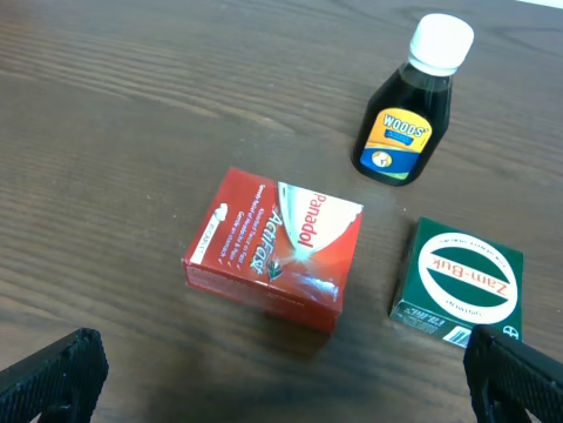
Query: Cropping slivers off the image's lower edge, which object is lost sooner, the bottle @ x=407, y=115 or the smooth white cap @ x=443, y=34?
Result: the bottle
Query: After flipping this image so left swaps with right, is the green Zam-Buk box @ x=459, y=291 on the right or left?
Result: left
